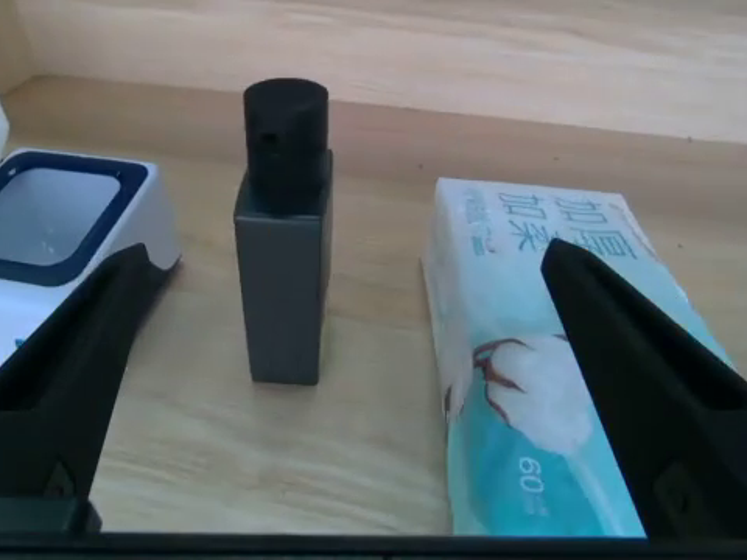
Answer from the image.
Mirror the photo across its vertical centre line. From the dark pump bottle near (284, 266), which way is the light blue tissue pack now, right or left?
(A) left
(B) right
A
Suppose the light blue tissue pack got nudged directly away from the dark pump bottle near (284, 266). Would it move to the right or left in the image?
(A) right
(B) left
A
Sharing only one half of the picture, right or left, which half would mostly show the white barcode scanner?
(A) right
(B) left
B
The white barcode scanner would linger in the frame longest under a pan in which direction, right or left?
(A) right
(B) left
B
